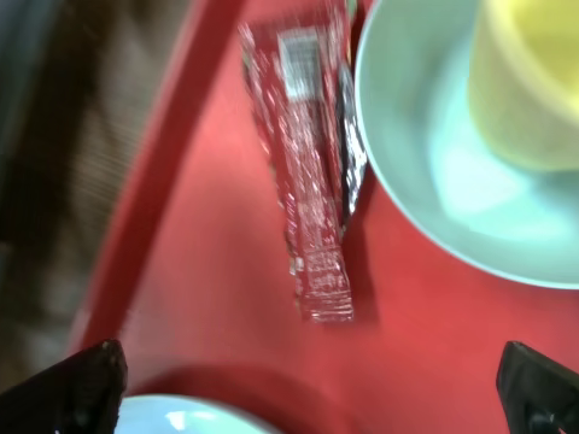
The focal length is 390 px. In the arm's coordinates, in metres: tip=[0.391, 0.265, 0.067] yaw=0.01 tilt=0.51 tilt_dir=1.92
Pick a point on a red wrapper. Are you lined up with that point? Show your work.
Red wrapper: at (297, 46)
Going straight down, the gripper lands at: (342, 307)
Offset right in the image ≈ -0.020 m
Offset up in the image ≈ 0.112 m
Image right, in the arm's axes = (cos(yaw), sin(yaw)) = (cos(0.01), sin(0.01)) = (1.000, 0.010)
Image up, in the arm's axes = (-sin(yaw), cos(yaw)) = (-0.010, 1.000)
Move = offset right × image right + offset up × image up = -0.020 × (1.000, 0.010) + 0.112 × (-0.010, 1.000) = (-0.021, 0.112) m
Target = tip + move = (0.391, 0.265) + (-0.021, 0.112) = (0.370, 0.377) m
Length of the move = √((-0.021)² + 0.112²) = 0.114 m
Lined up (within 0.02 m)? 0.114 ≥ 0.02, so no
